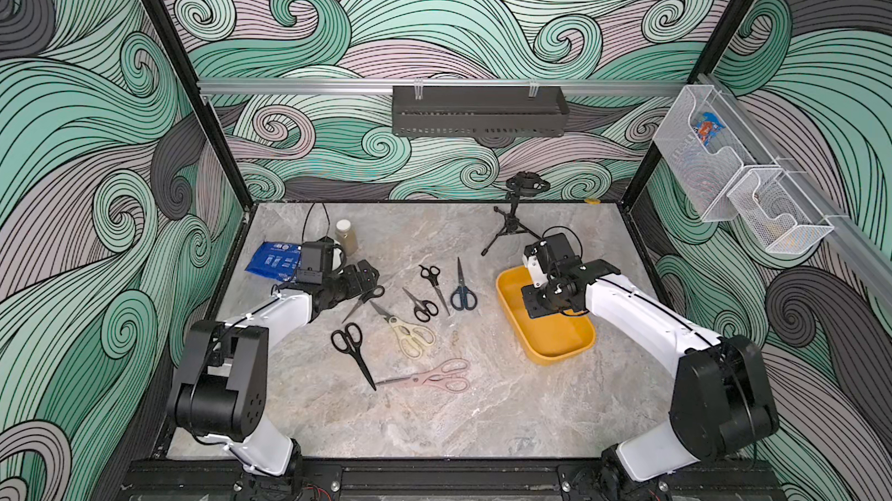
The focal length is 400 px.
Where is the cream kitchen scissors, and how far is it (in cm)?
(410, 338), 93.8 cm
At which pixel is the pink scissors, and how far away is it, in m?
(444, 376), 0.885 m
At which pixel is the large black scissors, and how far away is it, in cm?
(349, 341), 94.0 cm
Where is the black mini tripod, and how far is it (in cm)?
(525, 183), 88.6 cm
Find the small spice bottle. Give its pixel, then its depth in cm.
(347, 237), 104.8 cm
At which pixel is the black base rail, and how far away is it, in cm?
(196, 480), 76.0 cm
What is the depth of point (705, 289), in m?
0.954
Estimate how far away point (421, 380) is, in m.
0.876
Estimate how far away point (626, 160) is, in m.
1.171
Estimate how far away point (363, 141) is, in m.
1.126
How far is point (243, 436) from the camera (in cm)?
46.0
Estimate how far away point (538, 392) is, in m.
0.870
